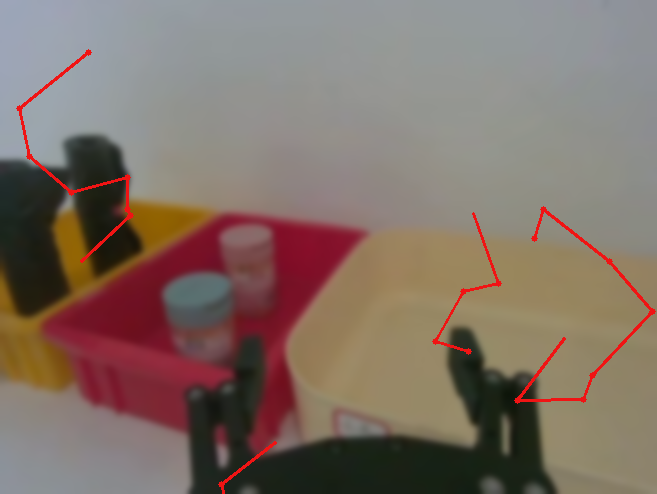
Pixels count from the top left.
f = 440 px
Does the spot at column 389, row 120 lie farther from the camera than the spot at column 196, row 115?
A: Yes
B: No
B
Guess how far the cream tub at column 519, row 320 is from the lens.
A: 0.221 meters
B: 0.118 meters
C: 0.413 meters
C
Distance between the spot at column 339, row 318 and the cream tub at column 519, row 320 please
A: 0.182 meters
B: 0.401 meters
A
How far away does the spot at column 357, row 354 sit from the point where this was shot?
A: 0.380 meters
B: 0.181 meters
A
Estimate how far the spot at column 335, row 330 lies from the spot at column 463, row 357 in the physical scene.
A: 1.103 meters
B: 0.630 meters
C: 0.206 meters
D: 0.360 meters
C
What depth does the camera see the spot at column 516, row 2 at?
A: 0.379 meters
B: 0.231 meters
A
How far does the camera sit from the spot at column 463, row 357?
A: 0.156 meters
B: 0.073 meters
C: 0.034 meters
A
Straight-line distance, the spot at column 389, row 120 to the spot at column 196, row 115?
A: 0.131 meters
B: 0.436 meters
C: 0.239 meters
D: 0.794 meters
C
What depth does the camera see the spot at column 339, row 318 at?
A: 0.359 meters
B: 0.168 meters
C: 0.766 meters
A
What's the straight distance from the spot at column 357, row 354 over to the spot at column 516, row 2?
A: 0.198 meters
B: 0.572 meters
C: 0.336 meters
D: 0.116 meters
C
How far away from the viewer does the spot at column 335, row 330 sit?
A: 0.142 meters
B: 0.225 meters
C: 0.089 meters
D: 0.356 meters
D
